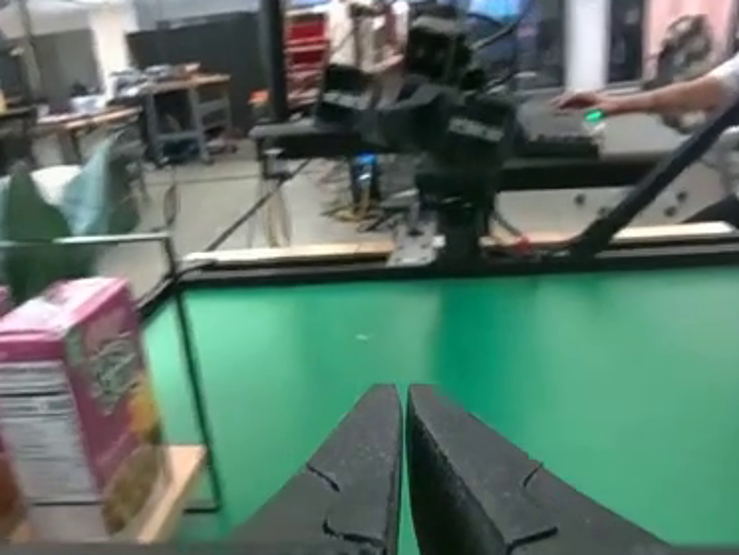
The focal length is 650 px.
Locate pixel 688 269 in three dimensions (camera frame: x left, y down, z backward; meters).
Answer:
(-0.352, -0.008, -0.725)

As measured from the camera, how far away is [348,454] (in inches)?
3.01

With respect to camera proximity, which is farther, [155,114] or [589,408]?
[155,114]

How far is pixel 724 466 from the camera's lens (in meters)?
0.40

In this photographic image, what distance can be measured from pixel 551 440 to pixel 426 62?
349mm

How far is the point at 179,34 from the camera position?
5.22 meters

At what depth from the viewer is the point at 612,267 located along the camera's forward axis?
2.459 feet

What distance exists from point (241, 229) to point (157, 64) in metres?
1.98

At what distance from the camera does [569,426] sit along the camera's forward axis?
1.492 ft

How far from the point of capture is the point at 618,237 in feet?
2.63

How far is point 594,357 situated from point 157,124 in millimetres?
5313

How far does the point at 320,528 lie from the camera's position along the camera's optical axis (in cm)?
5.9

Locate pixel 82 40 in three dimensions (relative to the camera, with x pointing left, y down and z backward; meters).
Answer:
(2.233, -1.836, -4.941)

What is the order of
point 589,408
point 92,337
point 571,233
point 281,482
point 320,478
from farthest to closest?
point 571,233 → point 589,408 → point 281,482 → point 92,337 → point 320,478

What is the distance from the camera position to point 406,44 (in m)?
0.59

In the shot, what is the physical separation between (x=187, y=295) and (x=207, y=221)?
383.4 cm

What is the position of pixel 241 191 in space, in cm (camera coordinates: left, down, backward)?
(103.5, -68.4, -516.1)

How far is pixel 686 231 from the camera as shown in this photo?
82.3 centimetres

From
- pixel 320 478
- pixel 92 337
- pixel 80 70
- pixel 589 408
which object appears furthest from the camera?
pixel 80 70

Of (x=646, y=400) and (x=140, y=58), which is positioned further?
(x=140, y=58)

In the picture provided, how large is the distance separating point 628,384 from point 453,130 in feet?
0.86

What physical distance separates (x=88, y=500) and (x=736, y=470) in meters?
0.37

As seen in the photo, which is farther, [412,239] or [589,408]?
[412,239]
